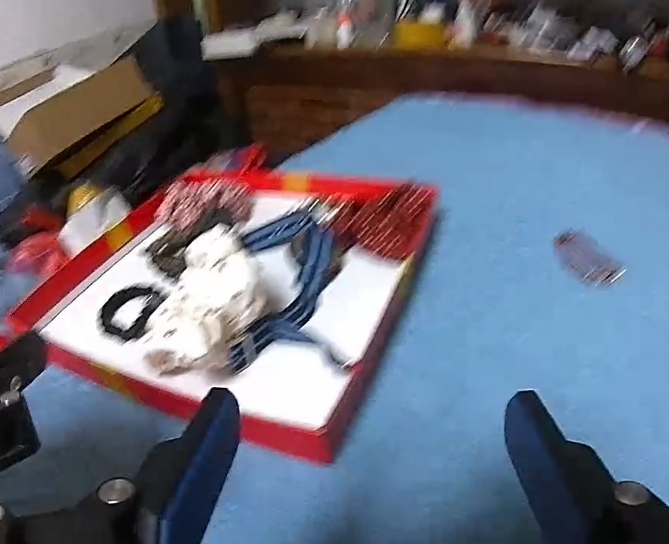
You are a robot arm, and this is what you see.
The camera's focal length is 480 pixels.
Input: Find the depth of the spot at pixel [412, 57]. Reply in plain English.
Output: Looking through the camera, the spot at pixel [412, 57] is about 90.6 centimeters away.
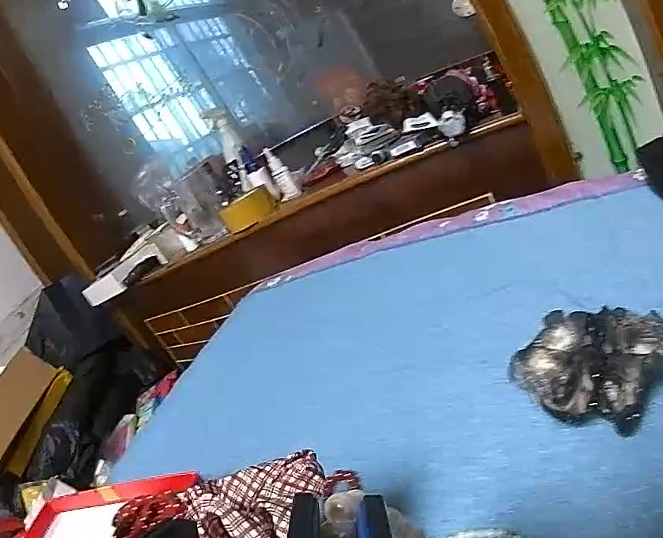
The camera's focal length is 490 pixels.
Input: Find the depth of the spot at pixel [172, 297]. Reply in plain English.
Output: Looking through the camera, the spot at pixel [172, 297] is about 117.3 centimeters away.
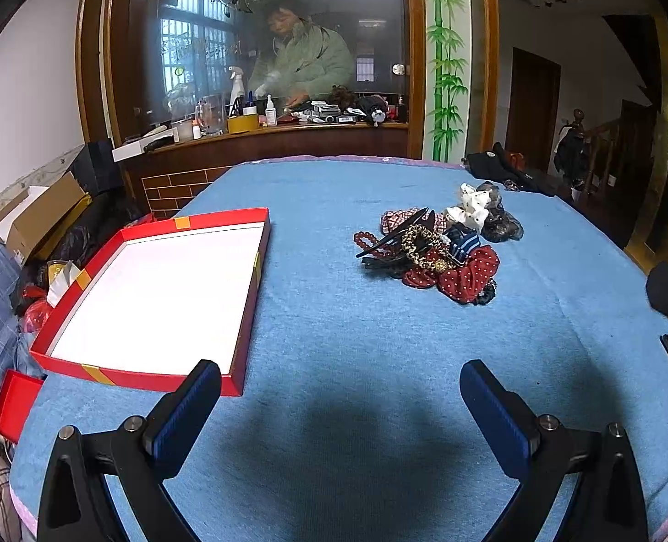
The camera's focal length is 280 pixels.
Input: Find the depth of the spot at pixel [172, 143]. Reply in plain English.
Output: Looking through the camera, the spot at pixel [172, 143] is about 86.5 centimeters away.
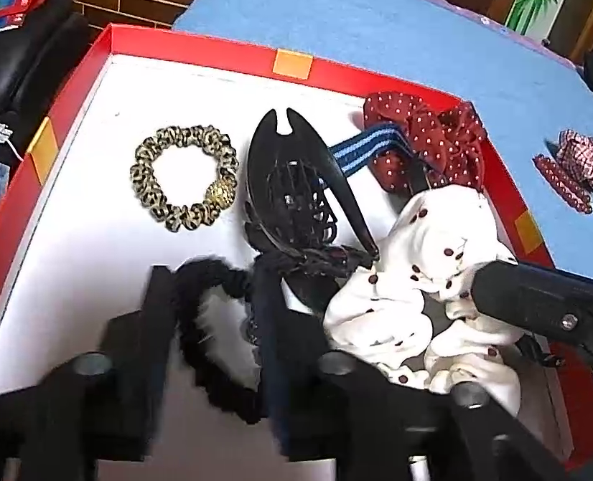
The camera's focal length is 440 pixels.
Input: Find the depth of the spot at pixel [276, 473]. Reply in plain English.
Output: Looking through the camera, the spot at pixel [276, 473] is about 13.9 centimeters away.
